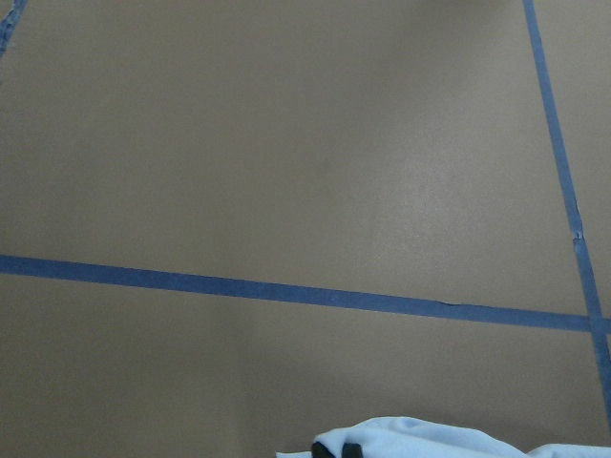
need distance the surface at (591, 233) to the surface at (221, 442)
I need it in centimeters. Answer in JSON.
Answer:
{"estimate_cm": 27.4}
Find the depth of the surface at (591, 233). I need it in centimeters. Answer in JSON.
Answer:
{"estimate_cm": 30.6}
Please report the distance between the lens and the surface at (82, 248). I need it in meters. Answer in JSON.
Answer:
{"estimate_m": 0.250}
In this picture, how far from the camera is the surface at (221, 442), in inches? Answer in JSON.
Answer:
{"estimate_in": 8.7}
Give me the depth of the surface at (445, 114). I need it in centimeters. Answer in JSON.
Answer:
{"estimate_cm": 32.9}
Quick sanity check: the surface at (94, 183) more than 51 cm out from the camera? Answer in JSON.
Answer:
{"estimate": false}
